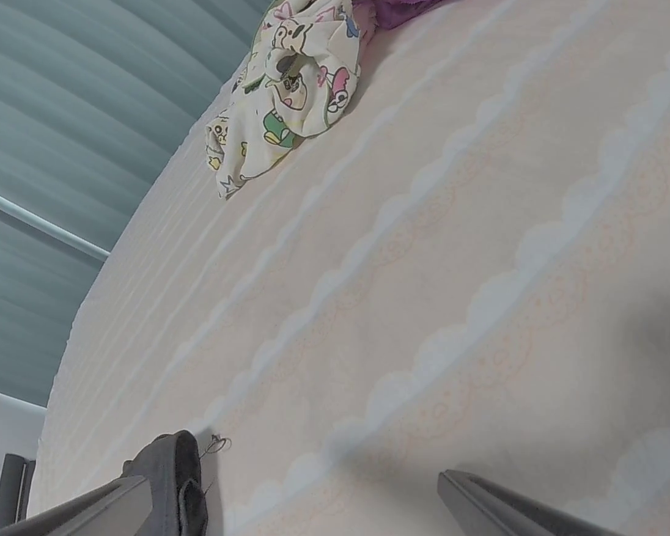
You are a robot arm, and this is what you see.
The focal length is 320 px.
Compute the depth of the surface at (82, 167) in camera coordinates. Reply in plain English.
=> Looks like 47.4 in.
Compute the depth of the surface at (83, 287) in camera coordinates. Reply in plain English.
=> Looks like 58.3 in.
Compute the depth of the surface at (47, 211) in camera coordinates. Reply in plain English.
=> Looks like 47.1 in.
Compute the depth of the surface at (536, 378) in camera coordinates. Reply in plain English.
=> Looks like 3.7 in.
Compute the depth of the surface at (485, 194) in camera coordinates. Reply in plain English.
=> Looks like 5.6 in.
